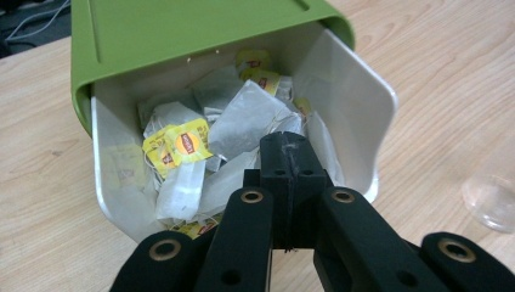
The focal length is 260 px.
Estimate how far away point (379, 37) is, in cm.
34.5
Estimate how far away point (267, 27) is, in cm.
13.9
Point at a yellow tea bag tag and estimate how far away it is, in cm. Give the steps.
Pixel: (186, 136)
Endpoints: (172, 148), (207, 136)
Size in pixels = √((207 - 172)² + (148 - 136)²) = 37 px
True size ≈ 2.5 cm
Depth = focal length · true size / size in pixels = 260 · 2.5 / 37 = 17.6 cm
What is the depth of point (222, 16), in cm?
14.9
